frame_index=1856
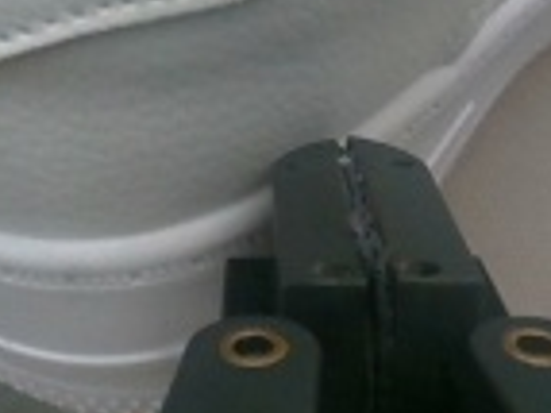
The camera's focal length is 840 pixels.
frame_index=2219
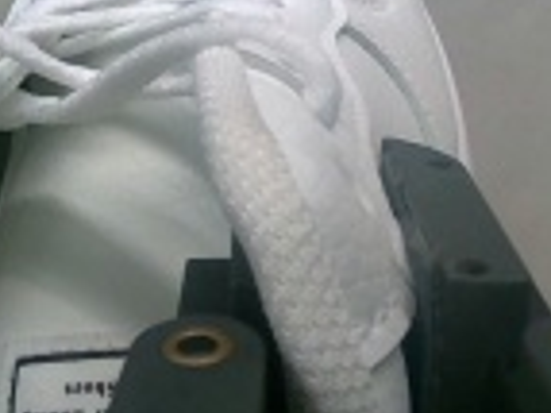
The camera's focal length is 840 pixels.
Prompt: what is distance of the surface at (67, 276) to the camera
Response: 11.2 centimetres

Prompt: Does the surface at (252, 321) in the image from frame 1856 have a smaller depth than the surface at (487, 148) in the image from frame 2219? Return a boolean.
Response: True

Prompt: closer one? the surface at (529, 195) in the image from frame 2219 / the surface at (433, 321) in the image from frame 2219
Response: The surface at (433, 321) in the image from frame 2219

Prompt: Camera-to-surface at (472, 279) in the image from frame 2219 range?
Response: 7.7 centimetres

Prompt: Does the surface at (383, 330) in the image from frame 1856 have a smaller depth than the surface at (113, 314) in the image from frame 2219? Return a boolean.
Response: True

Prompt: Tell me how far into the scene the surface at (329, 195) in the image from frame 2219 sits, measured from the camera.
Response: 8.9 centimetres

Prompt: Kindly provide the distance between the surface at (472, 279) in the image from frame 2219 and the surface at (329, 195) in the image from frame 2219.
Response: 1.9 centimetres

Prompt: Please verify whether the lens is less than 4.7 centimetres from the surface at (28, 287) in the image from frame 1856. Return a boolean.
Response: False

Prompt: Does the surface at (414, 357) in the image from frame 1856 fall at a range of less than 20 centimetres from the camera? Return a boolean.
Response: True

